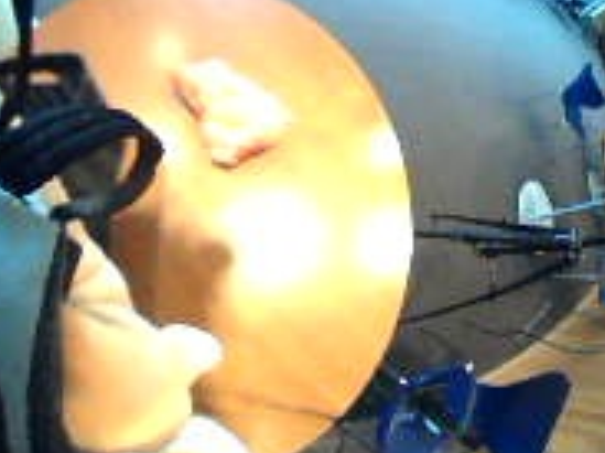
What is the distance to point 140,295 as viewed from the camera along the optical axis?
291 mm

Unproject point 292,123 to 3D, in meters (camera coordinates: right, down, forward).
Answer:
(-0.016, -0.147, 0.343)

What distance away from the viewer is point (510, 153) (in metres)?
1.449

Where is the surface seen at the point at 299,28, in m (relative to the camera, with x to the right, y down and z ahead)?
(-0.013, -0.345, 0.358)

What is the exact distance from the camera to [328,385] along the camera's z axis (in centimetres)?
33.1

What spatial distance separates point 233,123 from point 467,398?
125.3cm

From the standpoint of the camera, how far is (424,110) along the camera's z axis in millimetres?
1289

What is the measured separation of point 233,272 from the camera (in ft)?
1.038

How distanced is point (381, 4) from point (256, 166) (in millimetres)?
1687

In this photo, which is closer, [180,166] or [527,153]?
[180,166]

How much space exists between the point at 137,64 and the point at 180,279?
0.330 meters

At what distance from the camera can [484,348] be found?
135.6 cm

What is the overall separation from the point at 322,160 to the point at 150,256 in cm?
26.8

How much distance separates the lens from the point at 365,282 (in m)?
0.351

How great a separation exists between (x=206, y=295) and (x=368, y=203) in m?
0.259

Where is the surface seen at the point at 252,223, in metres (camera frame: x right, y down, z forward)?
(-0.065, -0.004, 0.325)

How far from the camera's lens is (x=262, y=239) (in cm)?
32.6

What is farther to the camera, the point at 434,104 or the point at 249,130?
the point at 434,104

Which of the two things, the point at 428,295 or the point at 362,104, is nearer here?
the point at 362,104

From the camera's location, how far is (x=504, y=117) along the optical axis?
4.745ft

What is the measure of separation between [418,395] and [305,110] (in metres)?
1.017
